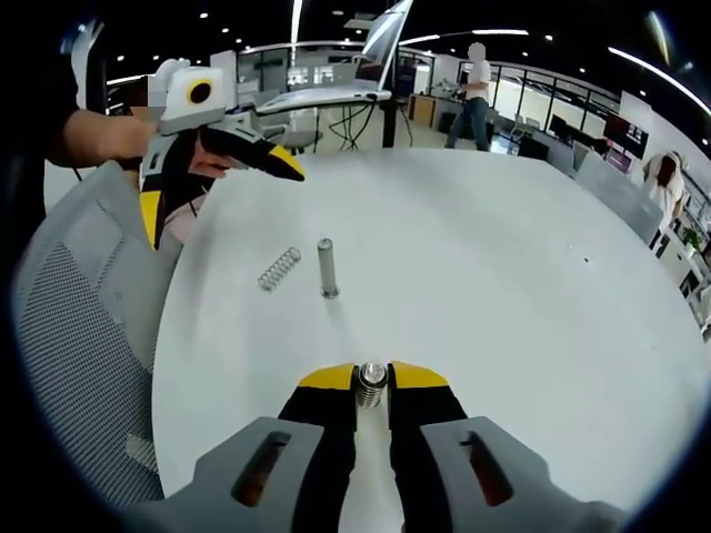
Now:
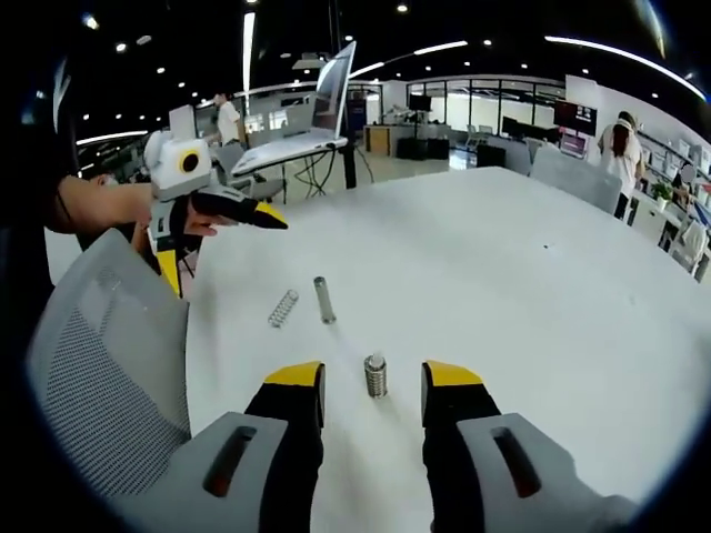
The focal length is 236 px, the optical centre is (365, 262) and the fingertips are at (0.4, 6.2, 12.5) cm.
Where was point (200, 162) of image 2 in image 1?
[213, 94]
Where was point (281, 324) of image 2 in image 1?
[273, 287]
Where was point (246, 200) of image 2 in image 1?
[260, 141]
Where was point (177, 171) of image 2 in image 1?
[184, 101]
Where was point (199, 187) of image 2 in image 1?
[209, 121]
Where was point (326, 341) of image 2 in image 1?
[321, 318]
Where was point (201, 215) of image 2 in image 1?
[209, 155]
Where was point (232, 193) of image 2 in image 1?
[246, 132]
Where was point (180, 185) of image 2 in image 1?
[186, 118]
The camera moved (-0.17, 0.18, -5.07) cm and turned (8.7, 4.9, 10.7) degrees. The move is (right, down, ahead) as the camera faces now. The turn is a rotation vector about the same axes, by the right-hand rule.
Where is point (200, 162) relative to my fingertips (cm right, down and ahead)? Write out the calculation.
In image 1: (213, 94)
Lens distortion: too large to triangulate
Depth by eye ≈ 19.3 cm
Right of the camera ≈ -18.1 cm
Down from the camera ≈ -10.9 cm
From the fingertips = (right, down, depth) - fingertips = (-18.1, -10.9, 19.3) - (0.4, 6.2, 12.5) = (-18.5, -17.1, 6.8) cm
Between the fingers? no
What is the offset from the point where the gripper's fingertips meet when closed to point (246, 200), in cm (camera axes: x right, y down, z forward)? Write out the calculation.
In image 1: (260, 141)
Lens distortion: too large to triangulate
Depth by eye ≈ 25.2 cm
Right of the camera ≈ -14.5 cm
Down from the camera ≈ -7.5 cm
From the fingertips = (right, down, depth) - fingertips = (-14.5, -7.5, 25.2) - (0.4, 6.2, 12.5) = (-14.9, -13.7, 12.7) cm
Between the fingers? no
